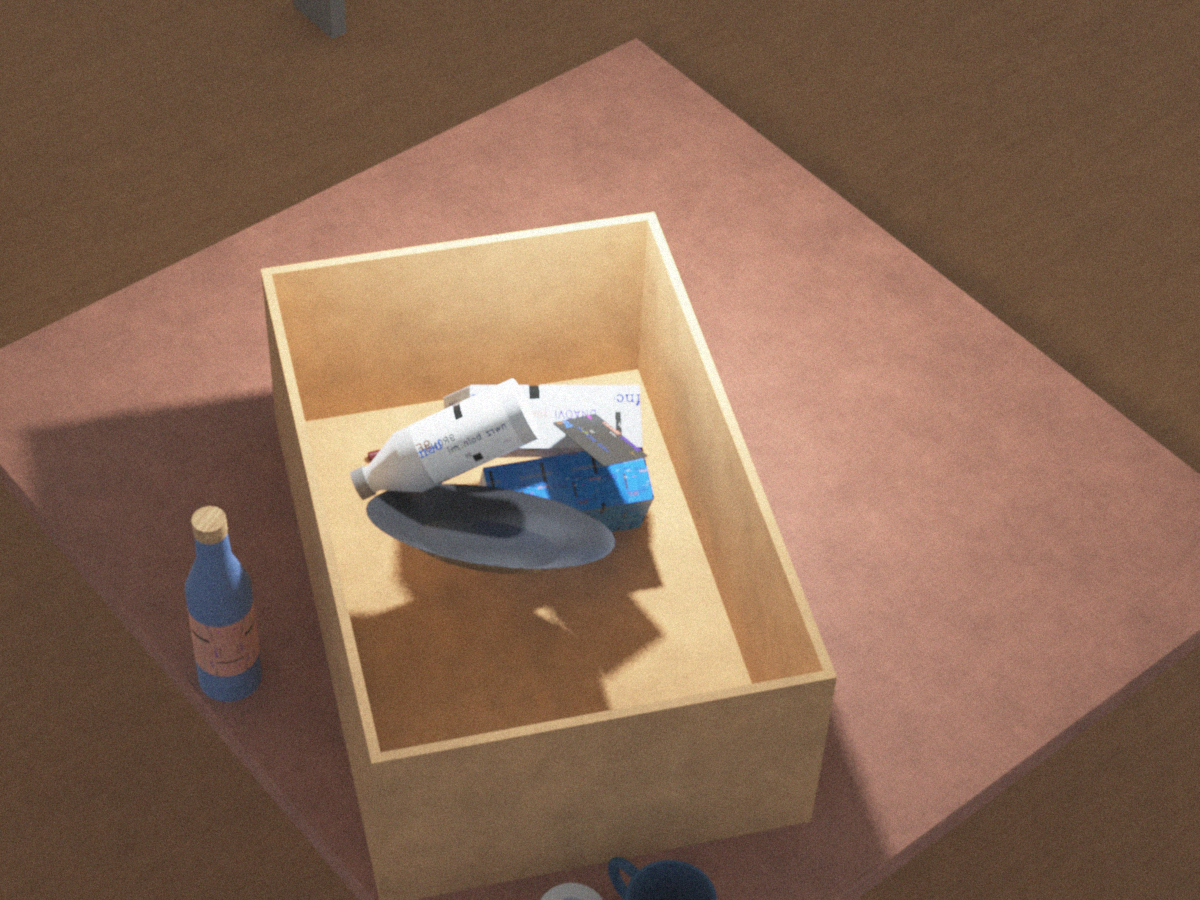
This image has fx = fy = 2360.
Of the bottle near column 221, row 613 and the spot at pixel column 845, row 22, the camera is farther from the spot at pixel column 845, row 22.
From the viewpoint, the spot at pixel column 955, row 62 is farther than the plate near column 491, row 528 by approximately one hundred ninety-two centimetres.
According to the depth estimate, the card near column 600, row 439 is two hundred twenty-six centimetres from the camera.
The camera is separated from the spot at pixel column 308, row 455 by two hundred fifteen centimetres.
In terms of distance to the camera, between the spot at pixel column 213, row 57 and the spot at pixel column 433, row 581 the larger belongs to the spot at pixel column 213, row 57.
